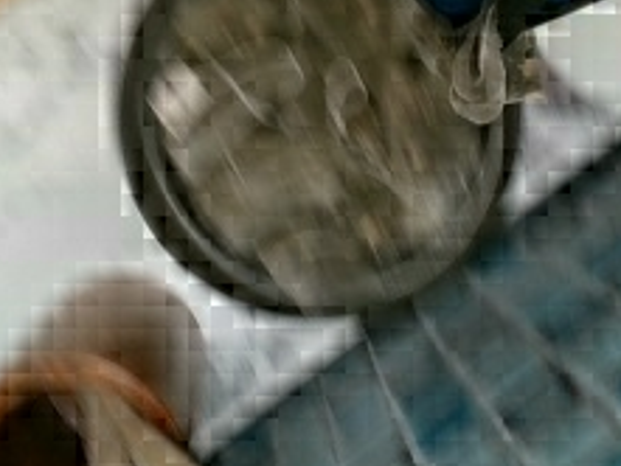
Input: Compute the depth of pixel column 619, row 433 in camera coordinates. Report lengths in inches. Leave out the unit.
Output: 11.1
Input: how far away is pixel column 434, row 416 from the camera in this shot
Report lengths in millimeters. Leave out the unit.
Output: 369
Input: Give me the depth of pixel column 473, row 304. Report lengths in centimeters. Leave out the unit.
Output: 43.3
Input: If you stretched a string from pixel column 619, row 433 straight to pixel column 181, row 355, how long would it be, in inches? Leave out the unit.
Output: 7.9
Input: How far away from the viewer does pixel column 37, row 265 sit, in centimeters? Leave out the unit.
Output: 46.3
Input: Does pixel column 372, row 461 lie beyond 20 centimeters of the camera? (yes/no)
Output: Yes
